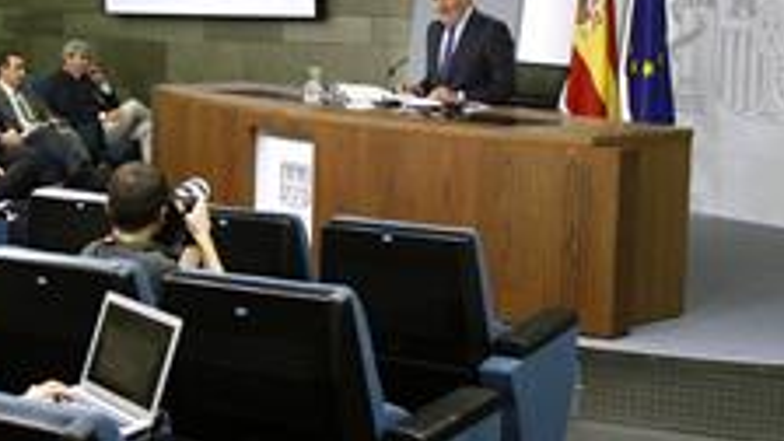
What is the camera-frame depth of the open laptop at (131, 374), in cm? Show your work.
Opposite edges: (170, 313), (125, 438)
Actual span parallel to the image plane ~ 27.3 cm
Span in the image = sqrt((170 - 125)**2 + (438 - 313)**2) = 133 px
Focal length ~ 1370 px
Depth = focal length * actual span / span in the image = 1370 * 27.3 / 133 = 281.2 cm
